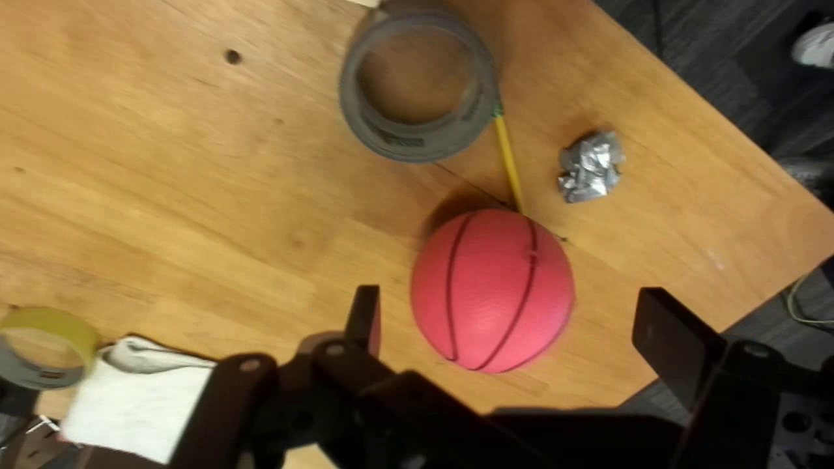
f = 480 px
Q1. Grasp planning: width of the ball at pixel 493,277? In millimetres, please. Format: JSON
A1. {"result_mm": 106}

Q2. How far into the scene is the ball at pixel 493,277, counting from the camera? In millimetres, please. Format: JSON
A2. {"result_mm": 299}

